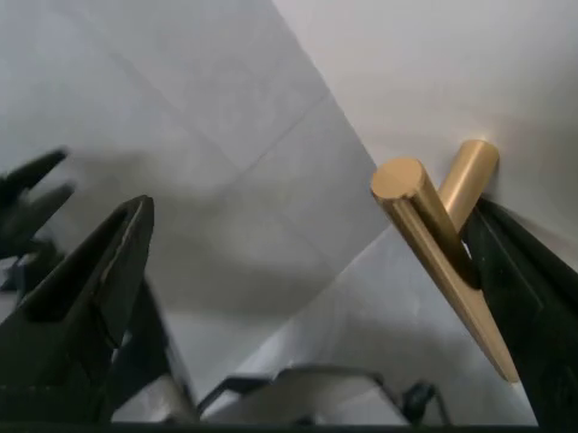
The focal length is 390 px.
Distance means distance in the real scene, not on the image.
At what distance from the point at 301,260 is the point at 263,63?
40.0 cm

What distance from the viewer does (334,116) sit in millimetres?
646

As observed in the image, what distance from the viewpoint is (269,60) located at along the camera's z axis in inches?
22.74

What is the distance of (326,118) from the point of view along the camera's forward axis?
2.110 feet

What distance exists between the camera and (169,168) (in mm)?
610

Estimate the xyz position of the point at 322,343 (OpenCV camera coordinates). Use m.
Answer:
(0.072, 0.279, 0.874)

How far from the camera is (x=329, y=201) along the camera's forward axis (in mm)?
753

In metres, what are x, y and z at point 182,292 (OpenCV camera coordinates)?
(-0.207, 0.148, 0.760)

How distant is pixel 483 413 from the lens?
25.36 inches

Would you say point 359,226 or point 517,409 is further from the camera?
point 359,226

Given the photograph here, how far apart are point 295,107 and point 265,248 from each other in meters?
0.28

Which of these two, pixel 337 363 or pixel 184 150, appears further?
pixel 337 363

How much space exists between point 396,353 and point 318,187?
35.6cm

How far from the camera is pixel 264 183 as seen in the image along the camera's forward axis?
2.240ft

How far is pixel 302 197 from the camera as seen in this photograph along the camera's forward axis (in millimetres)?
728

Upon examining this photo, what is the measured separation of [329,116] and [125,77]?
12.20 inches

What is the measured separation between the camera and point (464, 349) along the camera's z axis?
0.71 metres

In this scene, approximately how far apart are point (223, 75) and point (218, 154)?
120 millimetres

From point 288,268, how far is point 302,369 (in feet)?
0.65

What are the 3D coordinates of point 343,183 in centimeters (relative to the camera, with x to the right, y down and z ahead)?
(10.0, -6.2, 73.8)
